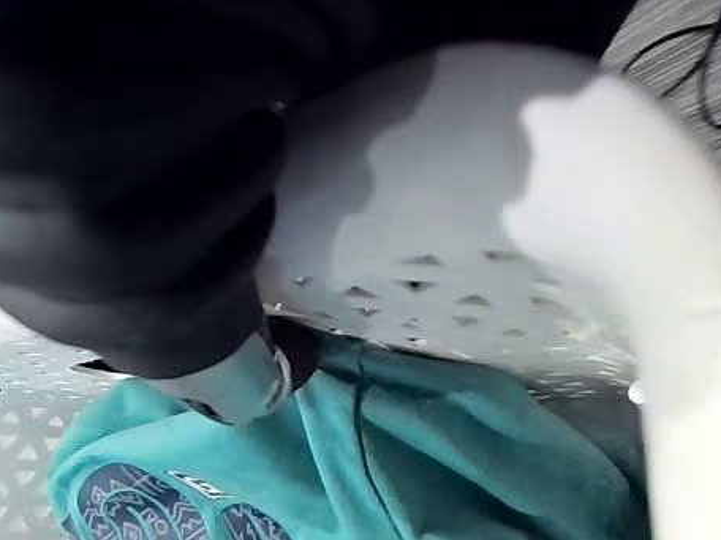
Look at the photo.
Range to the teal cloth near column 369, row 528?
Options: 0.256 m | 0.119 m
0.119 m

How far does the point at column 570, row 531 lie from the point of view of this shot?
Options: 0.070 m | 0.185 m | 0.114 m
0.114 m

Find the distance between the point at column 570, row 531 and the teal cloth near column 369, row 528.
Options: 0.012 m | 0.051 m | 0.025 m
0.051 m

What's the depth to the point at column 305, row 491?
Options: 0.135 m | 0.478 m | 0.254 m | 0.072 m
0.135 m

